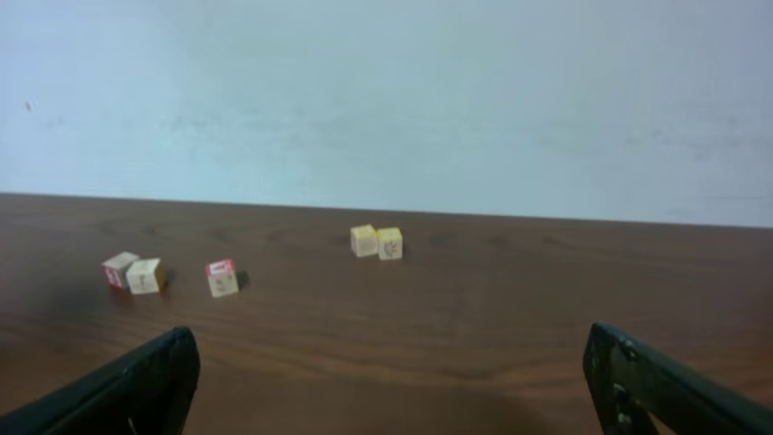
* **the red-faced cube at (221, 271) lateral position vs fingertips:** 18.5 cm to the left
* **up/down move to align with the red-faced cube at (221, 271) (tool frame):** 16.9 cm down
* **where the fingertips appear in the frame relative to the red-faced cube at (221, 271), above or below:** below
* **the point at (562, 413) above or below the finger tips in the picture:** below
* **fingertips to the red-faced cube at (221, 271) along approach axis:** 30.3 cm
